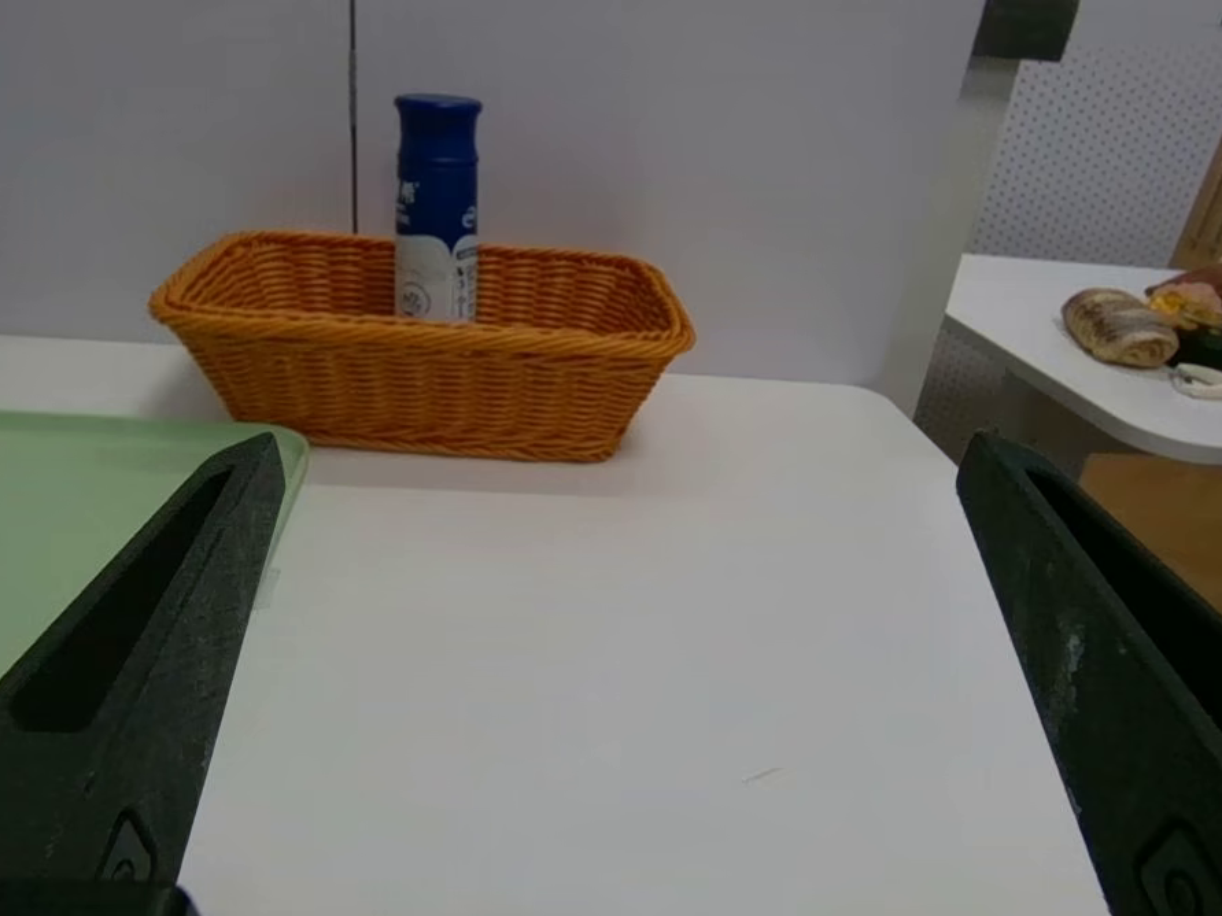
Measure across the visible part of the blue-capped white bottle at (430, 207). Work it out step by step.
Actual size ≈ 4.5 cm
Edge pixels: (397, 207), (476, 207)
Size in pixels = 476 - 397 = 79 px
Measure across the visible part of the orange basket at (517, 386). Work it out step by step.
Actual size ≈ 25.6 cm
Edge pixels: (170, 328), (666, 364)
Size in pixels = √((666 - 170)² + (364 - 328)²) = 497 px
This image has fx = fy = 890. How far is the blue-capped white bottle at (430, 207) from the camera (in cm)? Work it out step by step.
Depth = focal length · actual size / size in pixels = 890 · 4.5 / 79 = 50.7 cm
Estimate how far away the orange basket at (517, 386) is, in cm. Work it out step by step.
Depth = focal length · actual size / size in pixels = 890 · 25.6 / 497 = 45.8 cm
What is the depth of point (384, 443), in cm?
51.7
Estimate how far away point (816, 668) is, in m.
0.37
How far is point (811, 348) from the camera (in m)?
0.68
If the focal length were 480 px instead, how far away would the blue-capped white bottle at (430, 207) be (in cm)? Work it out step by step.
Depth = focal length · actual size / size in pixels = 480 · 4.5 / 79 = 27.3 cm
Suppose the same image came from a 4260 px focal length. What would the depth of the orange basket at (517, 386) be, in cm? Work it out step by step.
Depth = focal length · actual size / size in pixels = 4260 · 25.6 / 497 = 219.4 cm
